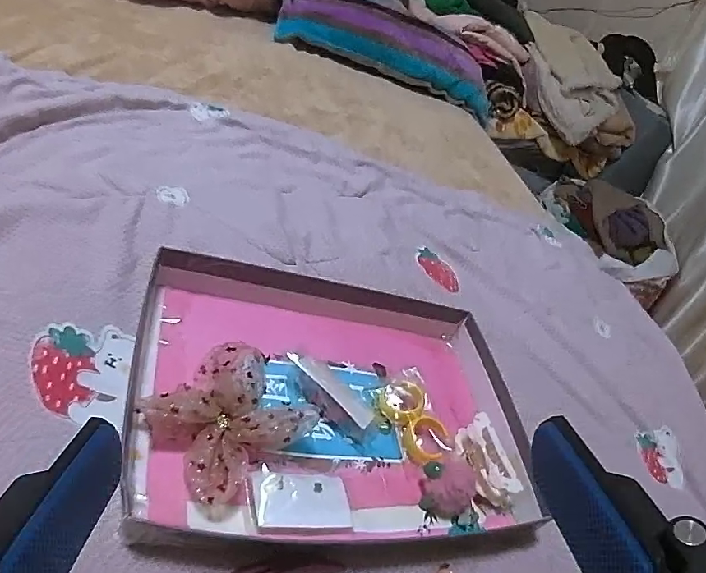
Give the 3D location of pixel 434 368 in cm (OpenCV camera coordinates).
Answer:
(7.7, 7.6, 46.7)

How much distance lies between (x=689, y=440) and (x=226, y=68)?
949 mm

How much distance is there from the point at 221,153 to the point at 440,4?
1546mm

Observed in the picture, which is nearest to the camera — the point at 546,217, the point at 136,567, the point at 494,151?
the point at 136,567

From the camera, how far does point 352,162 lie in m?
0.707

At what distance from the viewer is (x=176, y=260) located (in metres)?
0.388

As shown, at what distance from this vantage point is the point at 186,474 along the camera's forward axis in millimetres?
286

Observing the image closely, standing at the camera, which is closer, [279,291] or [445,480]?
[445,480]

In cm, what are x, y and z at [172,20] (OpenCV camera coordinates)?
(-39.5, -59.4, 96.5)

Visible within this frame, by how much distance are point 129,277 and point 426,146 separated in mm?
697

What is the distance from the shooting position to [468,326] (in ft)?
1.615

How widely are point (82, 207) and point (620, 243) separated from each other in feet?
5.371

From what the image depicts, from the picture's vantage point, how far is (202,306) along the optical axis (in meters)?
0.399

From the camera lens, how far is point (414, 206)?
0.695 m

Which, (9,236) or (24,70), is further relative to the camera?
(24,70)

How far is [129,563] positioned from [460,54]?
4.449 feet

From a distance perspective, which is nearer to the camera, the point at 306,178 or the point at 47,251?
the point at 47,251

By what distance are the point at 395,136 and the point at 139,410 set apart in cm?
74.6

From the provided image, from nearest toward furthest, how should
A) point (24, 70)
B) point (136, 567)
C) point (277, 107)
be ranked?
point (136, 567) → point (24, 70) → point (277, 107)

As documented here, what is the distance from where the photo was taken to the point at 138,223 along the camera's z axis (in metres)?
0.429

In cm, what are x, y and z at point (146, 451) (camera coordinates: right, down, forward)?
(-12.8, 10.4, 28.6)

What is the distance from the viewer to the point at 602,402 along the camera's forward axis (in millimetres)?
529

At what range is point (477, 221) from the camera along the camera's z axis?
75.2cm
